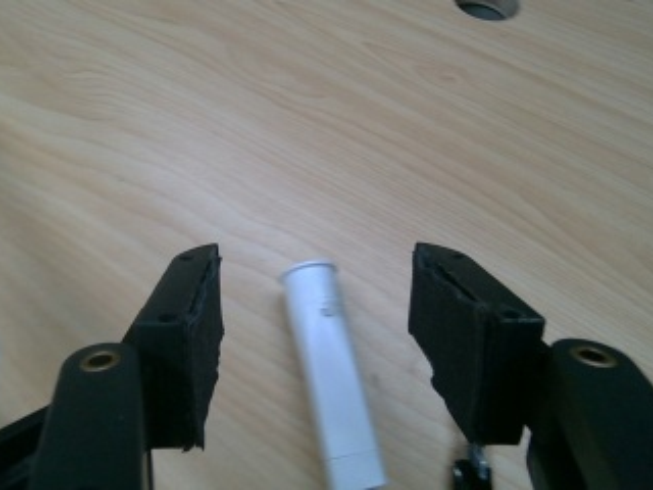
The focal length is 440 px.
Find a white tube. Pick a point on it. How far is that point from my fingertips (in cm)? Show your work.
Where the fingertips would meet: at (313, 279), depth ≈ 11.2 cm
White tube: at (313, 303), depth ≈ 18.2 cm
Ahead = object depth - fingertip depth = 18.2 - 11.2 = 7.0 cm
Right of the fingertips ≈ 0.5 cm
Down from the fingertips ≈ 1.5 cm
Straight-line distance = √(ahead² + right² + down²) = √(7.0² + 0.5² + 1.5²) = 7.2 cm
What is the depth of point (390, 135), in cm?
26.2
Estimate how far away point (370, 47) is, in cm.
30.0
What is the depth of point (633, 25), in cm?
32.2
